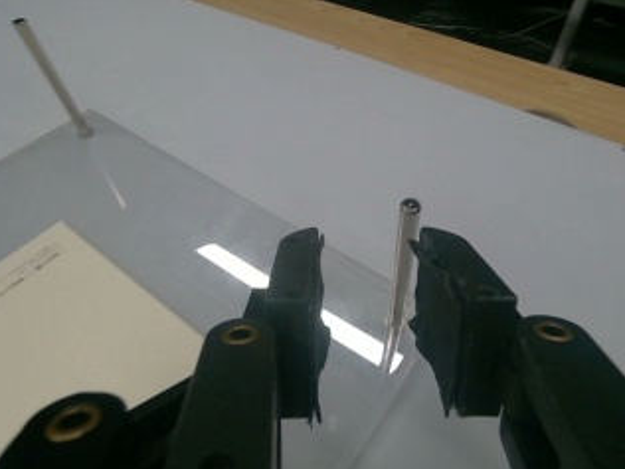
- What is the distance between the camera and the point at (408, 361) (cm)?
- ~16.7 centimeters
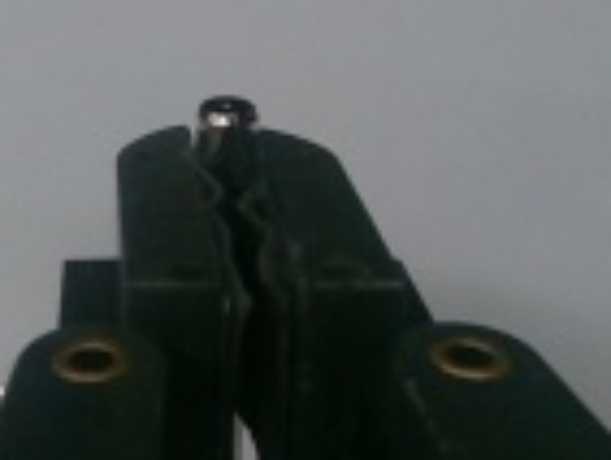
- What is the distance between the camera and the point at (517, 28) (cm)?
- ~19.2 centimeters
